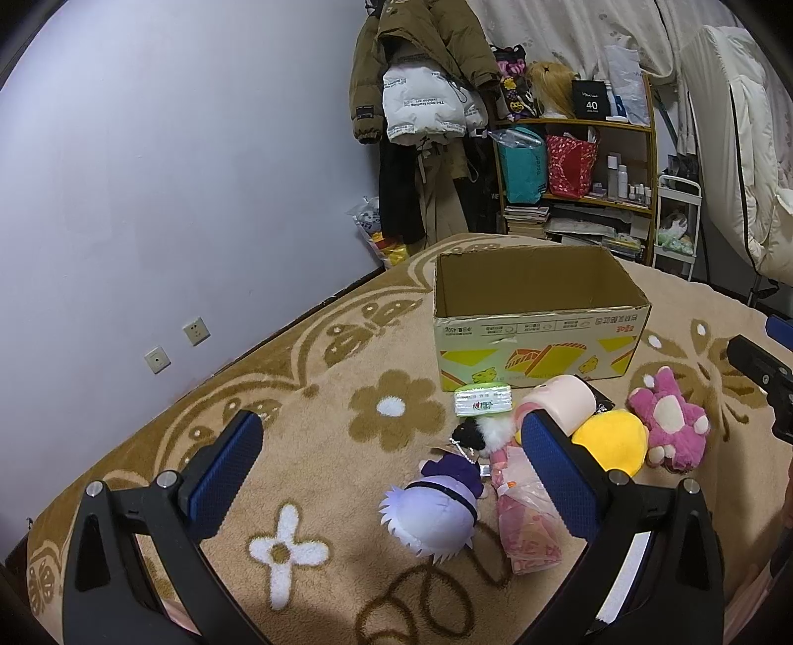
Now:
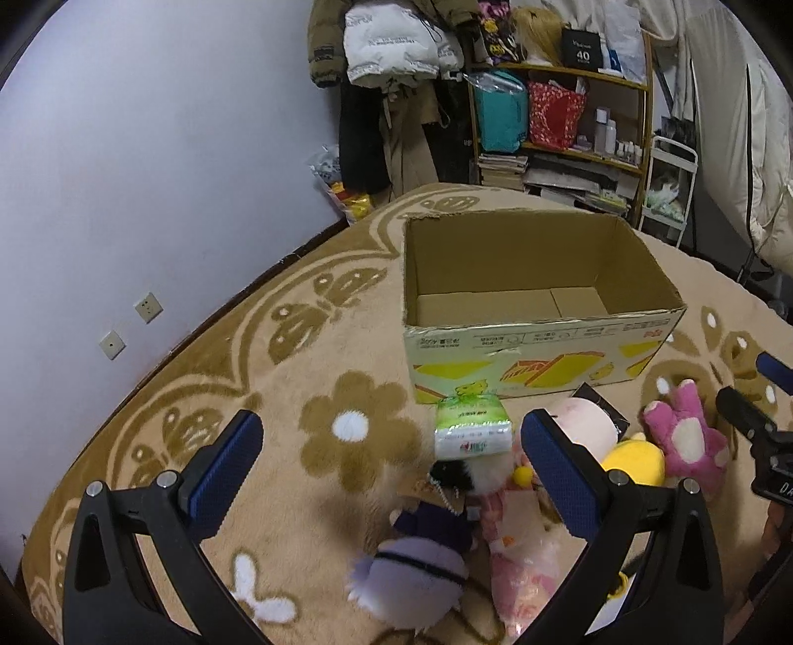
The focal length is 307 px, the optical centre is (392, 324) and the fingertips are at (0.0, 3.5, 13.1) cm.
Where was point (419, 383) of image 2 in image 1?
[444, 370]
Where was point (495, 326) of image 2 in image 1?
[496, 317]
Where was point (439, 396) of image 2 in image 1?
[460, 383]
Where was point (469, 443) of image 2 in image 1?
[479, 402]
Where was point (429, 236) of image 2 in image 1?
[454, 269]
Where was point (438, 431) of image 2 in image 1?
[456, 393]
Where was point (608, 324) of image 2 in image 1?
[581, 318]
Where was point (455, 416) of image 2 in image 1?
[469, 388]
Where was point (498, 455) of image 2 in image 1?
[501, 414]
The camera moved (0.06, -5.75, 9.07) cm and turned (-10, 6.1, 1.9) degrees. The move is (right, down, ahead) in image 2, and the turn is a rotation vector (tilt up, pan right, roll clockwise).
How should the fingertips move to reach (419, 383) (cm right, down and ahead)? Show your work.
Match in image 1: (444, 370)
Lens distortion: small
Without the rotation = (444, 370) rotated by (10, -6.1, -1.9) degrees = (411, 315)
Shift in y = 315 - 383 = -68 px
Pixels from centre = 315 - 324 = -9 px
Depth = (focal length * move down - pixels from centre * move ahead) / shift = (307 * (-5.75) - (-9) * 9.07) / (-68) = (-1765.25 - (-81.63)) / (-68) = -1683.62 / (-68) = 24.8 cm
Right of the camera = (x - centre x) * depth / focal length = (419 - 392) * 24.8 / 307 = 2.2 cm
Down from the camera = (y - centre y) * depth / focal length = (383 - 324) * 24.8 / 307 = 4.8 cm
From the fingertips = (right, down, depth) - fingertips = (2.2, 4.8, 24.8) - (0.0, 3.5, 13.1) = (2.2, 1.3, 11.7) cm
Between the fingers? no
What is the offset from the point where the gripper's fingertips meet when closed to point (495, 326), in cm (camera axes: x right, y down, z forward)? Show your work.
Match in image 1: (496, 317)
Lens distortion: small
Without the rotation = (496, 317) rotated by (10, -6.1, -1.9) degrees = (461, 261)
Shift in y = 261 - 326 = -65 px
Pixels from centre = 261 - 324 = -63 px
Depth = (focal length * move down - pixels from centre * move ahead) / shift = (307 * (-5.75) - (-63) * 9.07) / (-65) = (-1765.25 - (-571.41)) / (-65) = -1193.84 / (-65) = 18.4 cm
Right of the camera ≈ 6.5 cm
Down from the camera ≈ 0.2 cm
From the fingertips = (right, down, depth) - fingertips = (6.5, 0.2, 18.4) - (0.0, 3.5, 13.1) = (6.5, -3.3, 5.3) cm
Between the fingers? no
